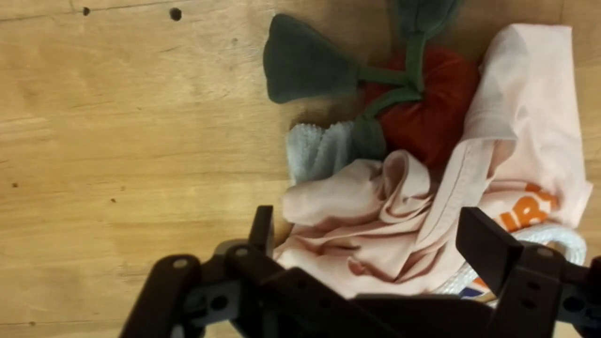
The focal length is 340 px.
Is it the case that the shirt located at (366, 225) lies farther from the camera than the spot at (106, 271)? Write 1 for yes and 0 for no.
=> 0
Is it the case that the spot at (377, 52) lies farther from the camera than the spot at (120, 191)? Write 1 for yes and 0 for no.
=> 0
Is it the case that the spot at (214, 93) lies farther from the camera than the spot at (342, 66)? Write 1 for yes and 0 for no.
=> 1
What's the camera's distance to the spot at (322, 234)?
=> The depth is 25.1 centimetres.
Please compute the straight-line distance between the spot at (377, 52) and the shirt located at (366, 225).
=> approx 13.6 centimetres
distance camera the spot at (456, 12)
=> That's 25.6 centimetres.
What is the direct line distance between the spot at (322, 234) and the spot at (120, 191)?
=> That's roughly 20.2 centimetres.
